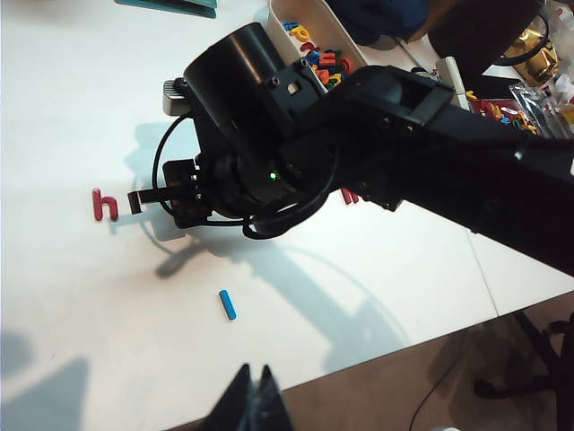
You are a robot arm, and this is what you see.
How far in front of the tool tip does the blue bar at (224, 295) sit along the gripper's pointing direction, ignoring sideways offset? A rough figure will do.
=> Approx. 10 inches.
Is the gripper more to the left than the blue bar at (224, 295) is?
=> Nope.
